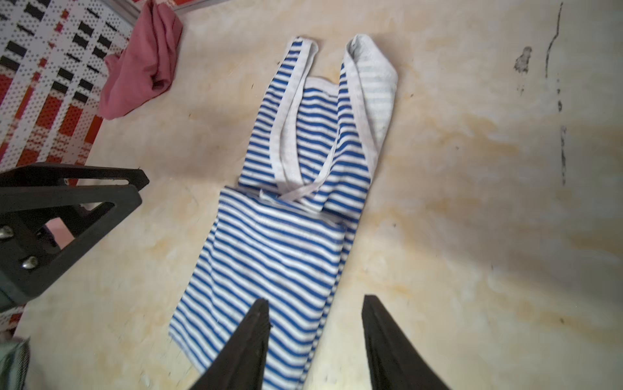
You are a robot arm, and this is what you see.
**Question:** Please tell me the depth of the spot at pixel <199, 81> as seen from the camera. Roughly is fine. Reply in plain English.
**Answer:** About 0.38 m.

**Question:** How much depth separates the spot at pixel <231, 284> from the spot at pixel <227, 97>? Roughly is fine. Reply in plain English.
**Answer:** Around 0.11 m deeper.

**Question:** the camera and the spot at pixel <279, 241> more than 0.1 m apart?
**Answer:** Yes.

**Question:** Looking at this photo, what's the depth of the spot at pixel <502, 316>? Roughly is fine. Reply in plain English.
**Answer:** The depth is 0.15 m.

